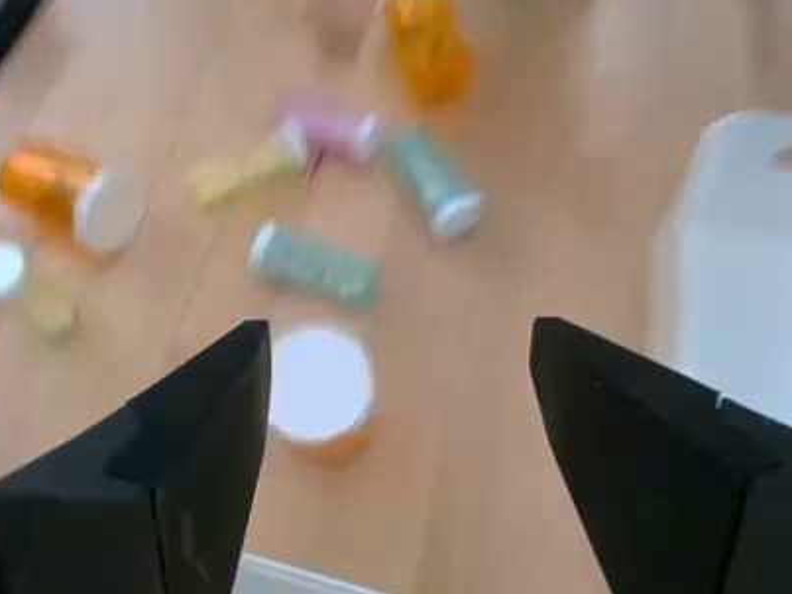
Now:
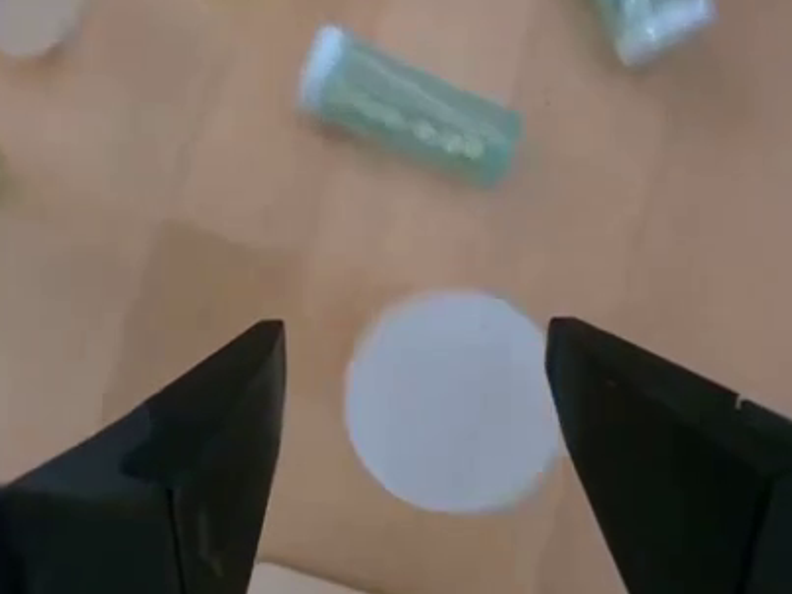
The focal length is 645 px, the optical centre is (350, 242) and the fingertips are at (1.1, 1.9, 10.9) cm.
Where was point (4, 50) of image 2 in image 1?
[93, 249]
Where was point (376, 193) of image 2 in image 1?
[298, 323]
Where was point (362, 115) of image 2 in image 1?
[288, 275]
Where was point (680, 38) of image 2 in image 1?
[470, 220]
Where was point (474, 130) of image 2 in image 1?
[354, 280]
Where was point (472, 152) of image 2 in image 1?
[354, 293]
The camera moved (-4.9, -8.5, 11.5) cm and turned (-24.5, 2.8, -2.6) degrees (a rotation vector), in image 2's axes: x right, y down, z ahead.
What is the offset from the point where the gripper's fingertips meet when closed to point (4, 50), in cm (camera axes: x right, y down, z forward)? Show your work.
Match in image 1: (93, 249)
Lens distortion: small
Corrected for the turn = (93, 249) rotated by (24.5, -2.8, 2.6) degrees = (34, -61)
Parallax in y = -61 - 50 = -111 px
Pixels from centre = -61 - 242 = -303 px
Depth = (focal length * move down - pixels from centre * move ahead) / parallax = (645 * (-8.5) - (-303) * 11.5) / (-111) = (-5482.5 - (-3484.5)) / (-111) = -1998 / (-111) = 18.0 cm
Right of the camera ~ -9.8 cm
Down from the camera ~ -5.4 cm
Offset = (right, down, depth) - fingertips = (-9.8, -5.4, 18.0) - (1.1, 1.9, 10.9) = (-10.9, -7.3, 7.1) cm
Would closing now pinch that exact spot? no
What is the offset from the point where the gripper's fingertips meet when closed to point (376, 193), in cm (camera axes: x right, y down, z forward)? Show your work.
Match in image 1: (298, 323)
Lens distortion: small
Corrected for the turn = (298, 323) rotated by (24.5, -2.8, 2.6) degrees = (266, 37)
Parallax in y = 37 - 193 = -156 px
Pixels from centre = 37 - 242 = -205 px
Depth = (focal length * move down - pixels from centre * move ahead) / parallax = (645 * (-8.5) - (-205) * 11.5) / (-156) = (-5482.5 - (-2357.5)) / (-156) = -3125 / (-156) = 20.0 cm
Right of the camera = (x - centre x) * depth / focal length = (376 - 350) * 20.0 / 645 = 0.8 cm
Down from the camera = (y - centre y) * depth / focal length = (193 - 242) * 20.0 / 645 = -1.5 cm
Offset = (right, down, depth) - fingertips = (0.8, -1.5, 20.0) - (1.1, 1.9, 10.9) = (-0.3, -3.4, 9.1) cm
Would closing now pinch that exact spot? no
